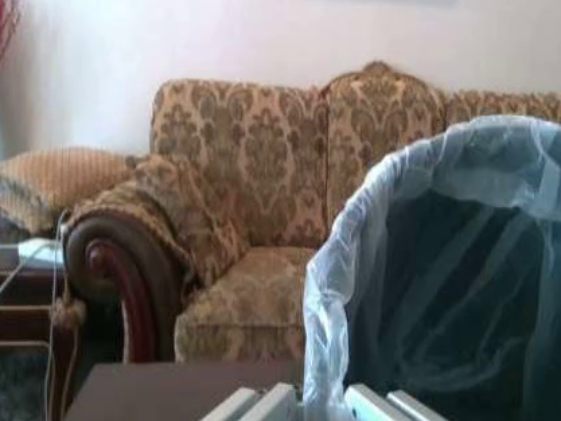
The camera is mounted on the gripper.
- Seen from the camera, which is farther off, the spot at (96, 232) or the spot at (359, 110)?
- The spot at (359, 110) is further away.
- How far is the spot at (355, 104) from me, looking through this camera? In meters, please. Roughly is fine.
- Close to 1.9 m.
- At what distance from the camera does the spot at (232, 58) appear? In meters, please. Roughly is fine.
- 2.1 m, roughly.
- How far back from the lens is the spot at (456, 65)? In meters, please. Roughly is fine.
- Looks like 2.2 m.
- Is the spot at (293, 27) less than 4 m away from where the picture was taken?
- yep
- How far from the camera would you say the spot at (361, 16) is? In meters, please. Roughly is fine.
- I'd say 2.2 m.
